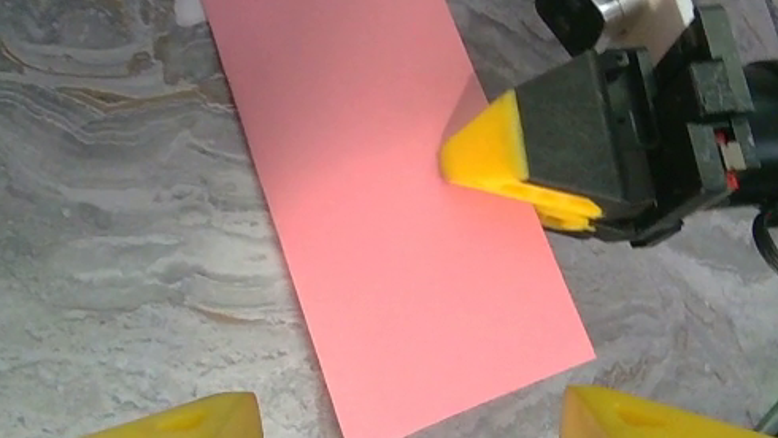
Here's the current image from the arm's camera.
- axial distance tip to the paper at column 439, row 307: 140 millimeters
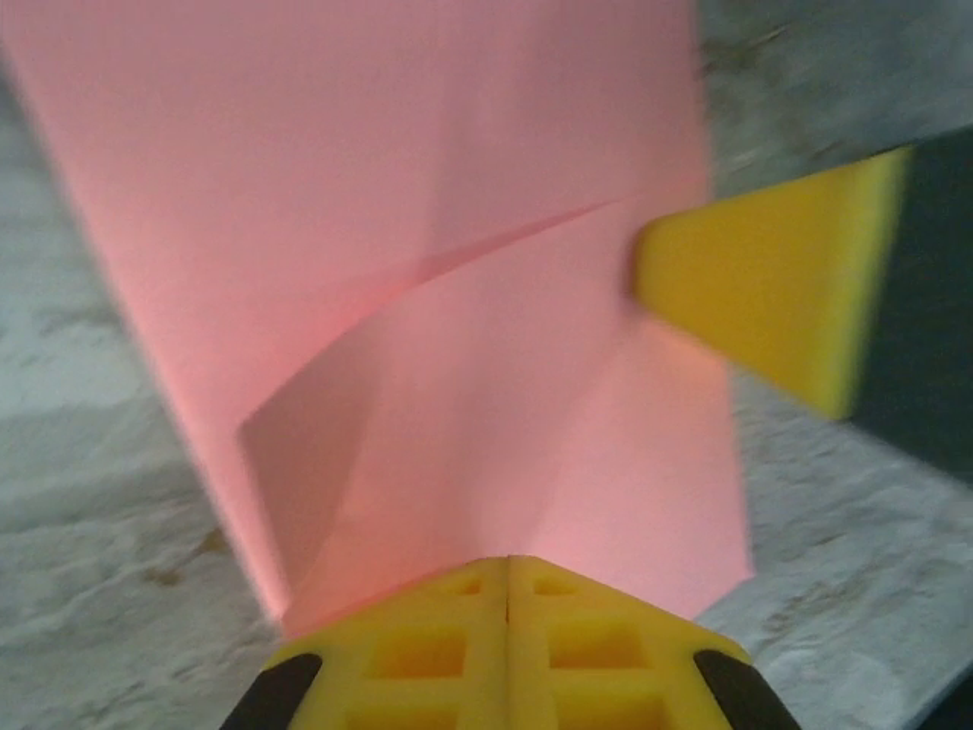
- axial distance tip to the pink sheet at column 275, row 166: 10 millimeters
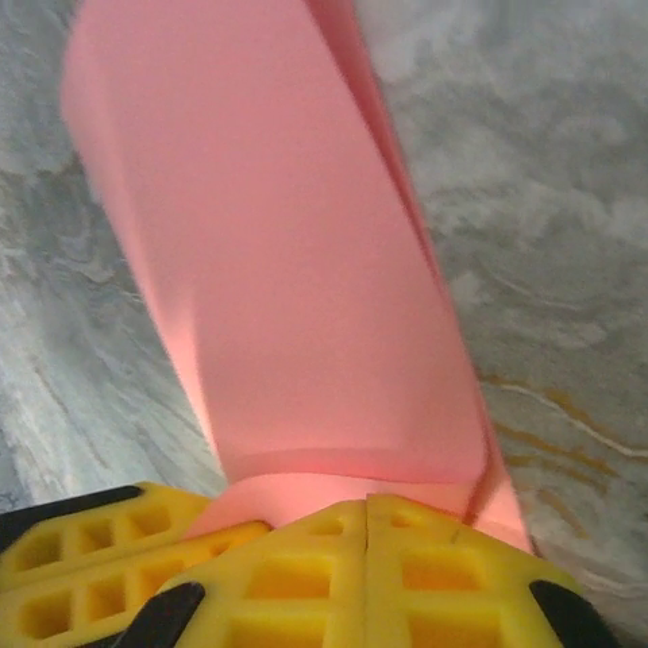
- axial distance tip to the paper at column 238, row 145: 38 millimeters
